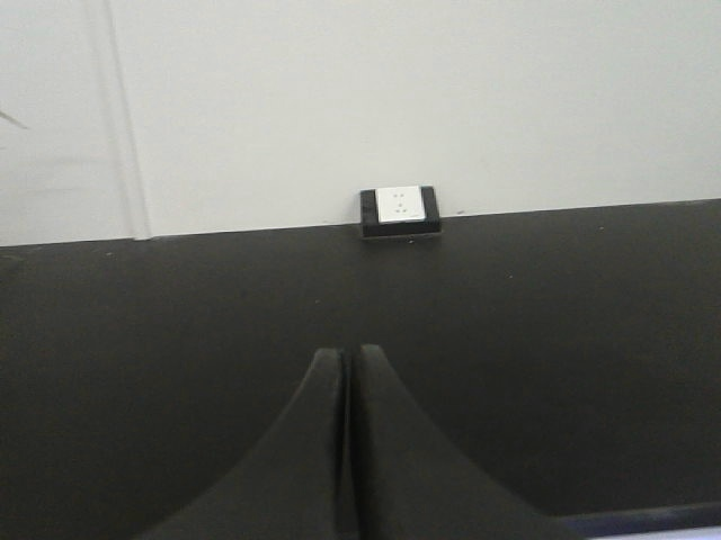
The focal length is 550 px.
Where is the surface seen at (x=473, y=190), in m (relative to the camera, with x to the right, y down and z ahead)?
(0.241, -0.108, 1.099)

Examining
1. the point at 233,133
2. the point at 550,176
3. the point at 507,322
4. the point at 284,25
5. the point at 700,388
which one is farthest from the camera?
the point at 550,176

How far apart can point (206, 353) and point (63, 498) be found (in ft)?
0.745

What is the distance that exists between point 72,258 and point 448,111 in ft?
2.408

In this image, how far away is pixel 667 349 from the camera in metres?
0.620

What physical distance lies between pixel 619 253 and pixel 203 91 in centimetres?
75.6

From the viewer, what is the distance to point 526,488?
0.450m

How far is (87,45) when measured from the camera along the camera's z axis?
0.948 metres

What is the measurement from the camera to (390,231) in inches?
40.12

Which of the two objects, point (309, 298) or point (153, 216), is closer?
point (309, 298)

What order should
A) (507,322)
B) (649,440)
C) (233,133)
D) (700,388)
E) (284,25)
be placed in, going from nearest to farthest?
(649,440)
(700,388)
(507,322)
(284,25)
(233,133)

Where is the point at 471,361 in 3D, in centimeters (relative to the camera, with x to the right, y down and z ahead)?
(13.3, 13.1, 61.9)

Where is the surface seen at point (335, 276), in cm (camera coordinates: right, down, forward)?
(-2.7, 4.9, 85.5)

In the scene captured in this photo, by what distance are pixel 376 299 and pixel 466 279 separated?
0.482 feet

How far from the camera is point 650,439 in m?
0.494

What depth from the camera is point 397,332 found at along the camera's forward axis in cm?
68.7

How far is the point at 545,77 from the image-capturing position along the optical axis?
1023 millimetres

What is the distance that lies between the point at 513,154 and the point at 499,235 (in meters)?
0.188

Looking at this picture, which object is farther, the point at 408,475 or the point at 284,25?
the point at 284,25

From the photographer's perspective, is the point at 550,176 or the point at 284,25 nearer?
the point at 284,25

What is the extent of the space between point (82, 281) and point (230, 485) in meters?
0.916

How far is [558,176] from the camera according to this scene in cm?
109.8

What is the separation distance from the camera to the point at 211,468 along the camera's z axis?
48.7 centimetres
